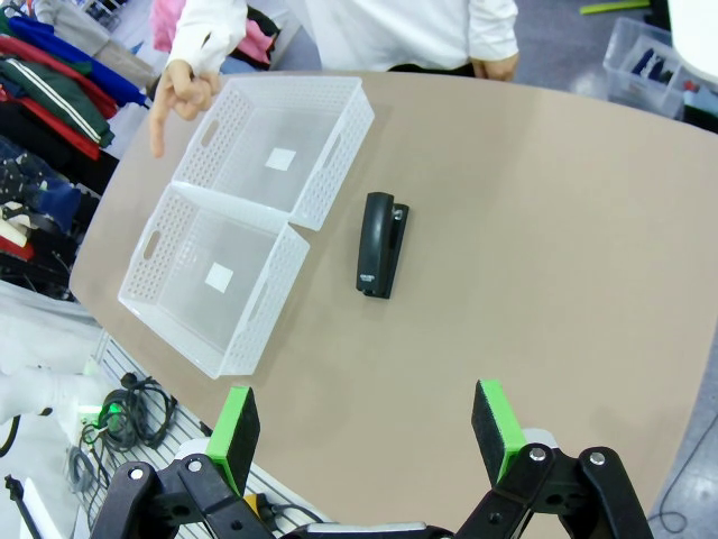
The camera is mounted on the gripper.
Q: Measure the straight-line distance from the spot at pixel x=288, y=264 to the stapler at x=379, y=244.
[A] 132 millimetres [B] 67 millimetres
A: [A] 132 millimetres
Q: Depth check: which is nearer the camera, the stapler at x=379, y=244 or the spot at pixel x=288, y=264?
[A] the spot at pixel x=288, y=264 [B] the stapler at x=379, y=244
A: [B] the stapler at x=379, y=244
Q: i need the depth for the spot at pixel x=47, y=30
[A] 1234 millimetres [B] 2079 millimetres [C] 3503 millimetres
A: [A] 1234 millimetres
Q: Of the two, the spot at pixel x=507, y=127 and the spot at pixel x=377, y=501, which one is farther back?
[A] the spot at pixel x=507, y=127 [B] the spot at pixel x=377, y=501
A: [A] the spot at pixel x=507, y=127
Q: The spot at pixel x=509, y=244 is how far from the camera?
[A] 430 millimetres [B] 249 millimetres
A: [A] 430 millimetres
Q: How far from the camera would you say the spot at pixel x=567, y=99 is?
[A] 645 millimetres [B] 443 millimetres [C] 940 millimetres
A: [B] 443 millimetres
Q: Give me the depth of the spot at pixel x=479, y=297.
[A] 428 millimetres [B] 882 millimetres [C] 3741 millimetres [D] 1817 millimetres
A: [A] 428 millimetres
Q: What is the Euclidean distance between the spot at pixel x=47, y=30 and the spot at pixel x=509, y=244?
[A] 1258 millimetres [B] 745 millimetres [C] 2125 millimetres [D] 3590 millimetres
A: [C] 2125 millimetres
